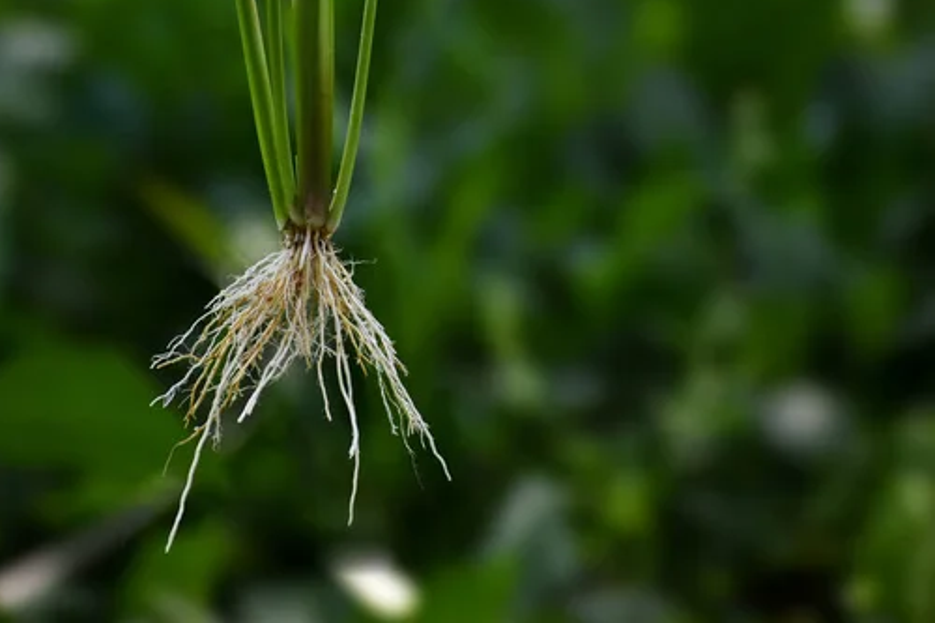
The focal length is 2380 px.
Question: Give an estimate of the distance between the white root near <283, 335> and the point at <313, 197>.
Answer: 5.5 cm

Question: Distance from the point at <27, 388> to the point at <12, 427>?
Answer: 1.5 cm

Question: Please report how much more distance separates the camera from the point at <12, 427> than from the white root near <283, 335>.
Answer: 26.8 cm

Question: The point at <313, 197> is it farther from camera than the point at <27, 388>? Return a boolean.
Answer: false

Question: Find the distance between the point at <83, 367> and the camera.
Answer: 79.7 cm

